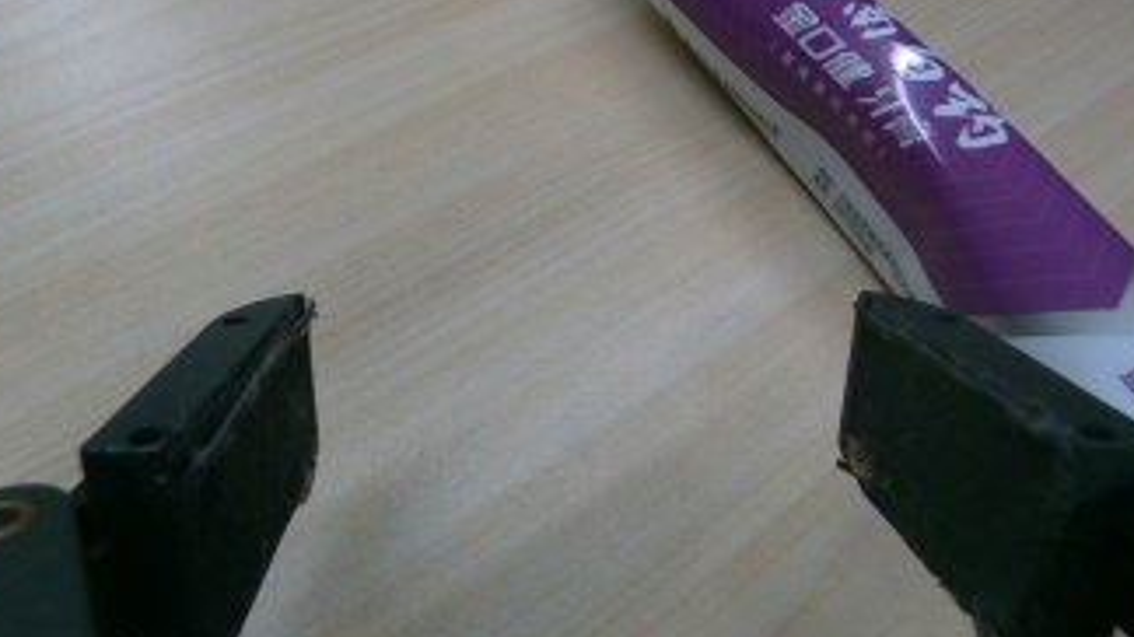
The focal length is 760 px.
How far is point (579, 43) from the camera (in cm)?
17.9
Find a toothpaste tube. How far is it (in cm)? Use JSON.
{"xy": [978, 232], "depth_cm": 12.1}
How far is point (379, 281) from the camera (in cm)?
13.9
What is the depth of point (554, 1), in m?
0.187
